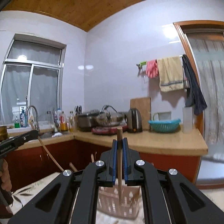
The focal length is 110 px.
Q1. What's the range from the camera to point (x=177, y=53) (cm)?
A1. 85.9 centimetres.

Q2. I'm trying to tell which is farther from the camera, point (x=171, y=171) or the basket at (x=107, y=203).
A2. The basket at (x=107, y=203).

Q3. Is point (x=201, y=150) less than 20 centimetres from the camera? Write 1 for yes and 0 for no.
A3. 0

